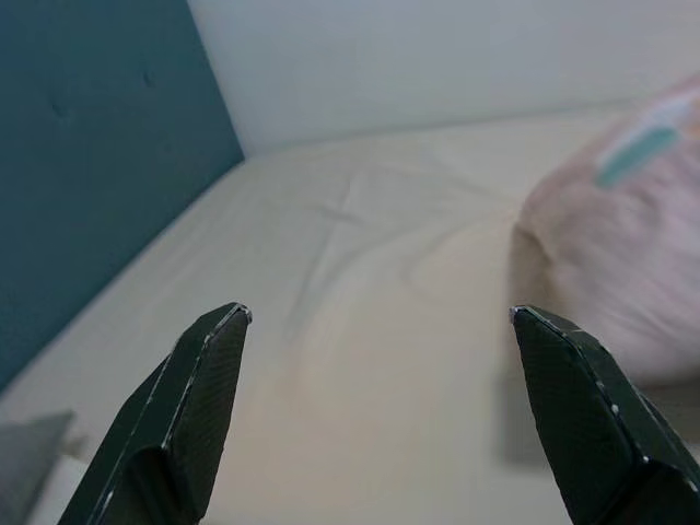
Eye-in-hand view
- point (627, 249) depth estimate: 291 mm
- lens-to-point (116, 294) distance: 685 mm
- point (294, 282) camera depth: 587 mm
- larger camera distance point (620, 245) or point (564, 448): point (620, 245)
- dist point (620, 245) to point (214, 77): 908 mm
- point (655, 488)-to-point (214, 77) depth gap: 901 mm
